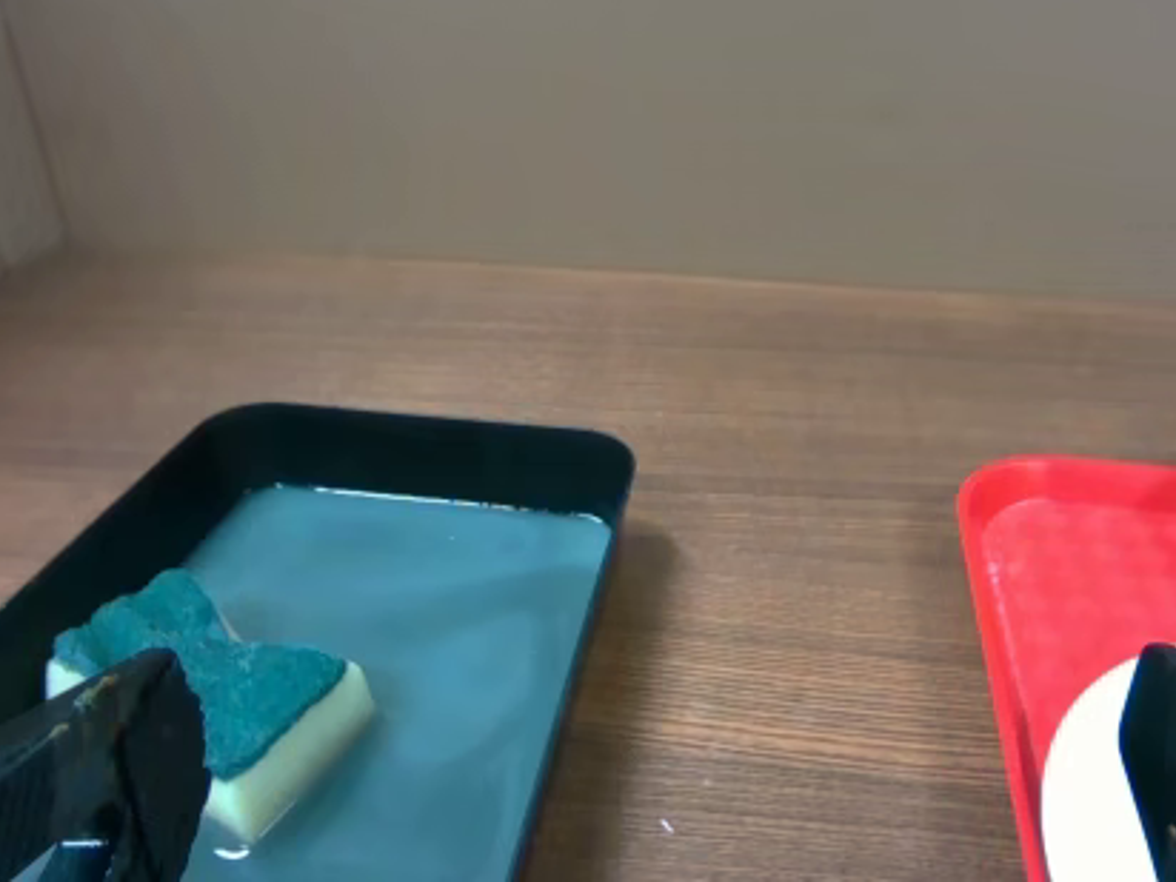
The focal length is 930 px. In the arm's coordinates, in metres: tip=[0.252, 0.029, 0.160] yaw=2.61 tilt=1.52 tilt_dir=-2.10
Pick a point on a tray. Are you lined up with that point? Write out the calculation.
Tray: at (1114, 569)
Going straight down, the gripper lands: below the picture
Error right in the picture ≈ 0.182 m
Error up in the picture ≈ 0.219 m
Picture right, in the arm's axes = (cos(yaw), sin(yaw)) = (cos(2.61), sin(2.61)) = (-0.862, 0.507)
Picture up, in the arm's axes = (-sin(yaw), cos(yaw)) = (-0.507, -0.862)
Move = error right × picture right + error up × picture up = 0.182 × (-0.862, 0.507) + 0.219 × (-0.507, -0.862) = (-0.268, -0.097) m
Goal = tip + move = (0.252, 0.029) + (-0.268, -0.097) = (-0.016, -0.068) m
Length of the move = √((-0.268)² + (-0.097)²) = 0.285 m
Lined up (within 0.02 m)? 0.285 ≥ 0.02, so no
